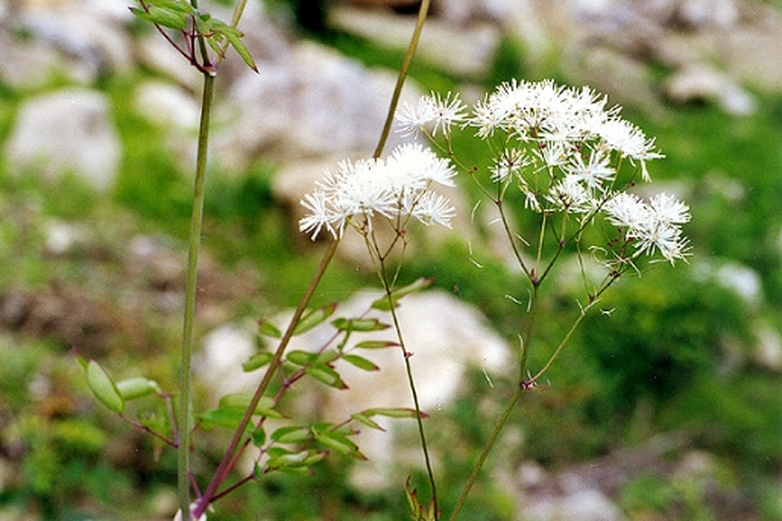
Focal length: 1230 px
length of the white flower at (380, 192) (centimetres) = 3.2
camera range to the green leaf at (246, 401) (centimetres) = 31.0
